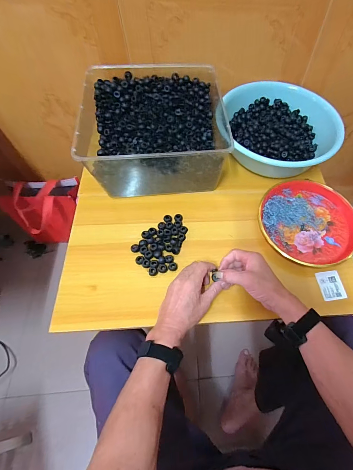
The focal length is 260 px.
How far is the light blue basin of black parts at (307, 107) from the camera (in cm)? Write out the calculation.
Edge pixels: (227, 118), (342, 118)
True size ~ 29.3 cm
Size in pixels = 342 - 227 = 115 px
Distance = focal length * true size / size in pixels = 260 * 29.3 / 115 = 66.2 cm
